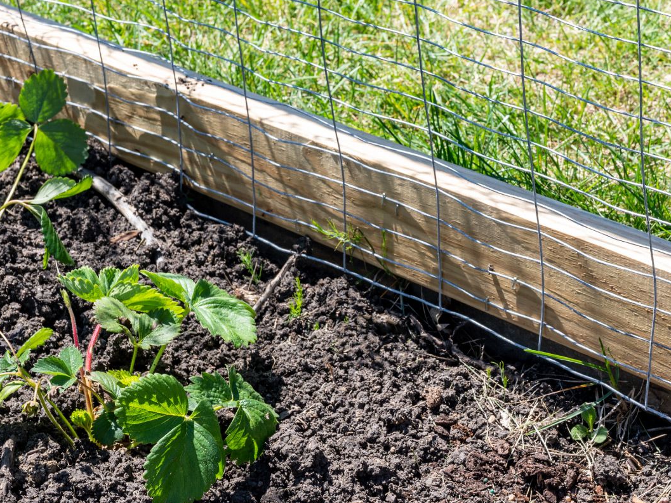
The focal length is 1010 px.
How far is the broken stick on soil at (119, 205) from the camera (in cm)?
241.8
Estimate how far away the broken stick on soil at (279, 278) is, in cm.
225.4
